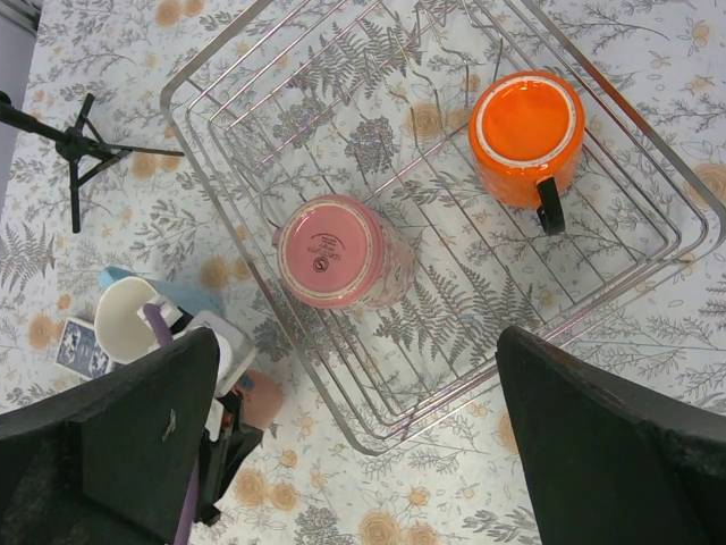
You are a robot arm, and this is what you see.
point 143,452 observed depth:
3.8 inches
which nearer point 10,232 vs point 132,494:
point 132,494
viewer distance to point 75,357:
23.4 inches
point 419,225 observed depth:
19.5 inches
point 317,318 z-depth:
20.4 inches
